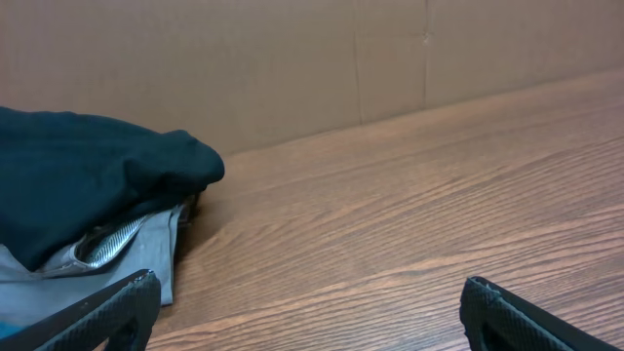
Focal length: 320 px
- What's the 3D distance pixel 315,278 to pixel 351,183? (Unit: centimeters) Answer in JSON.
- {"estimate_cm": 17.6}
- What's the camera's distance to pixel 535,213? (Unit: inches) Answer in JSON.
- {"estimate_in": 13.8}
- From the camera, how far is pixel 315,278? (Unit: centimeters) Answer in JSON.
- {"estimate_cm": 31.7}
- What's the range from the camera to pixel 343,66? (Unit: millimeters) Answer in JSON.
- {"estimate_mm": 583}
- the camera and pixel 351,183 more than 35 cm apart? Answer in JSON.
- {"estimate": true}
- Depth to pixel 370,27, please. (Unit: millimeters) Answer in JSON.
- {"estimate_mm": 562}
